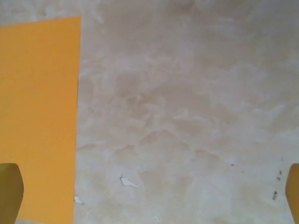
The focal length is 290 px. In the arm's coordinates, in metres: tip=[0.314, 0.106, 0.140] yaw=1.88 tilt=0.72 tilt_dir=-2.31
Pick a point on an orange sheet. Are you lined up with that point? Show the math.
Orange sheet: at (11, 118)
Where the gripper would land if lowered vertically: (224, 143)
Offset right in the image ≈ -0.213 m
Offset up in the image ≈ 0.020 m
Image right, in the arm's axes = (cos(yaw), sin(yaw)) = (cos(1.88), sin(1.88)) = (-0.304, 0.953)
Image up, in the arm's axes = (-sin(yaw), cos(yaw)) = (-0.953, -0.304)
Move = offset right × image right + offset up × image up = -0.213 × (-0.304, 0.953) + 0.020 × (-0.953, -0.304) = (0.046, -0.209) m
Goal = tip + move = (0.314, 0.106) + (0.046, -0.209) = (0.360, -0.103) m
Length of the move = √(0.046² + (-0.209)²) = 0.214 m
Lined up (within 0.02 m)? 0.214 ≥ 0.02, so no
